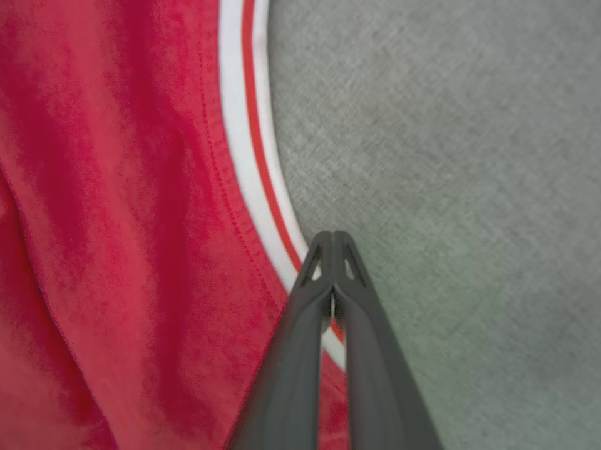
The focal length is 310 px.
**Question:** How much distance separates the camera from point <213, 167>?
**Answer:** about 105 millimeters

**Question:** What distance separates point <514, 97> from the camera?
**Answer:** about 103 millimeters

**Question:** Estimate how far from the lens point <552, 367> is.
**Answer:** about 119 millimeters

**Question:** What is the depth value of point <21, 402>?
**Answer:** about 108 millimeters

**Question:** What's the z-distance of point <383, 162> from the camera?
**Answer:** about 107 millimeters

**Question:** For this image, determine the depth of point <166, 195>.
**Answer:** about 102 millimeters

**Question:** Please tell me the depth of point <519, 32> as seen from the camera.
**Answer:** about 100 millimeters

